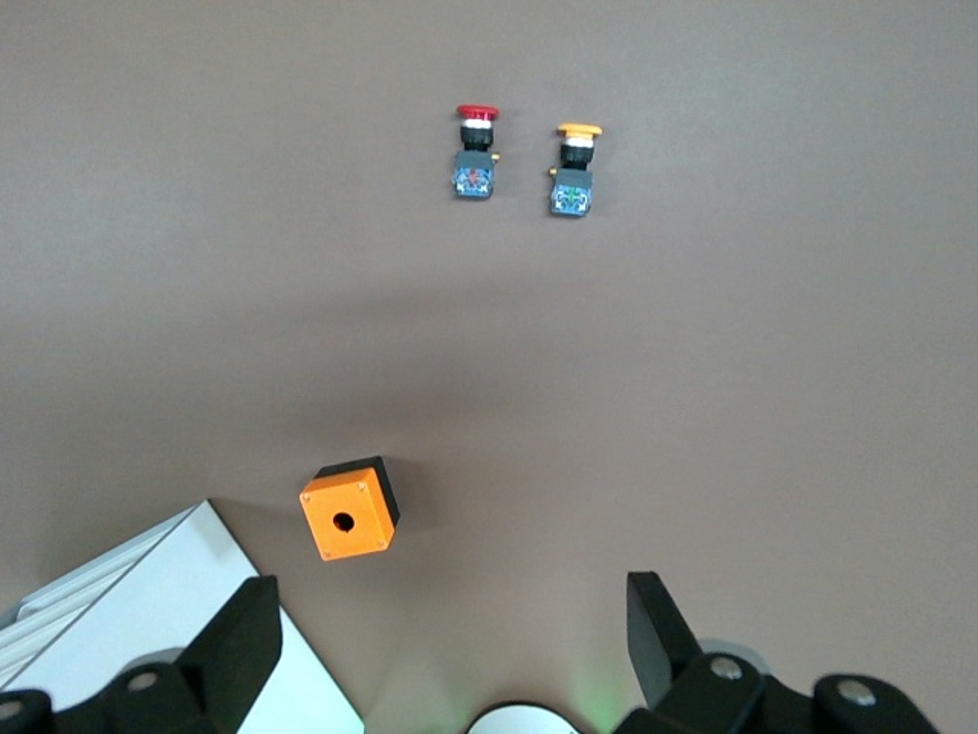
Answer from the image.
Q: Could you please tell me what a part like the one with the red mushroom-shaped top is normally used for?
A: It looks like a push button, which is normally pressed by hand to control or stop a machine.
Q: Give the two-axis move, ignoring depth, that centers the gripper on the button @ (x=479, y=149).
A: Right 2 mm, up 212 mm
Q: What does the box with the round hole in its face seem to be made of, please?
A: It seems to be made of hard plastic.
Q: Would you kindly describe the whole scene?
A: Two small parts with mushroom-shaped tops, one red and one yellow, lie on a plain grey-brown surface. Nearer the gripper is an orange and black box with a round hole, and a white angular object sits in the lower left corner. Black gripper fingers reach in from the bottom edge, with part of a white rounded object between them.
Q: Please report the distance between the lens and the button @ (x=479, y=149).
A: 526 mm
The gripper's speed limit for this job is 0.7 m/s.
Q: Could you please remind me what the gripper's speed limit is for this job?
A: 0.7 m/s
